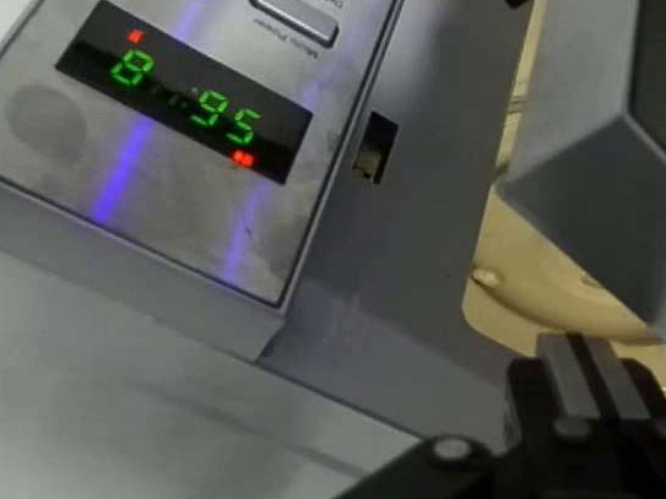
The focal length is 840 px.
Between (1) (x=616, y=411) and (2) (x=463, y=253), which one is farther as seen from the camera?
(2) (x=463, y=253)

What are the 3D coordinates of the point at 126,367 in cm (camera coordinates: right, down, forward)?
(-5.3, 3.1, 22.3)

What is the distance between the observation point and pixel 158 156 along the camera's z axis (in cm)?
19.0

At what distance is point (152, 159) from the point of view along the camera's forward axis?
189mm

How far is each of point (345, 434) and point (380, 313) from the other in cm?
3.3

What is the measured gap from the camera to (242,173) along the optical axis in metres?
0.197

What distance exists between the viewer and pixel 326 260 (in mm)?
225

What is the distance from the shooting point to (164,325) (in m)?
0.199

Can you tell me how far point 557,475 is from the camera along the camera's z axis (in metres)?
0.108

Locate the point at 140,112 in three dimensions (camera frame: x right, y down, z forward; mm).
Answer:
(-42, -30, 193)

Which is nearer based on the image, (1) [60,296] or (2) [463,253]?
(1) [60,296]

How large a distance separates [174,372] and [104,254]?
4.7 centimetres

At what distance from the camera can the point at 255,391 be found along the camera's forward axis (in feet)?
0.700

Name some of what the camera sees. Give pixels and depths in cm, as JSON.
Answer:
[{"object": "control panel", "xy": [163, 5], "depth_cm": 20.9}]

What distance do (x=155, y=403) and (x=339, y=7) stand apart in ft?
0.396

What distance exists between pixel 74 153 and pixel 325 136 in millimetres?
61

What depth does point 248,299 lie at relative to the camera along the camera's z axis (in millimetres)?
184

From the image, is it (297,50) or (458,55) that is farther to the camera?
(458,55)
